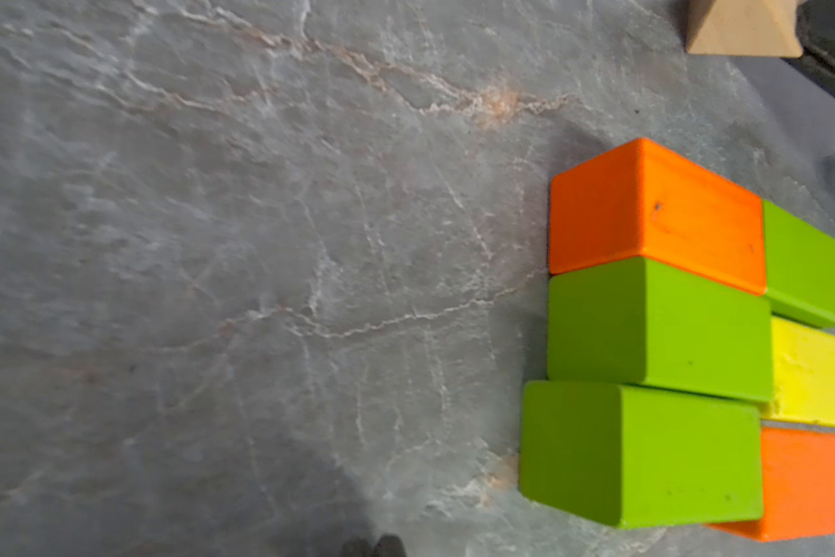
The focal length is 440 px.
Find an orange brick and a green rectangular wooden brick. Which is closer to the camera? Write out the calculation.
Orange brick: pixel (637, 201), depth ≈ 11.0 cm
Green rectangular wooden brick: pixel (807, 259), depth ≈ 14.4 cm
Compare the depths: 11.0 < 14.4
Closer: orange brick
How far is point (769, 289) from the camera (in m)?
0.132
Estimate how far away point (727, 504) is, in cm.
11.2
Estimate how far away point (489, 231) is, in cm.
12.5
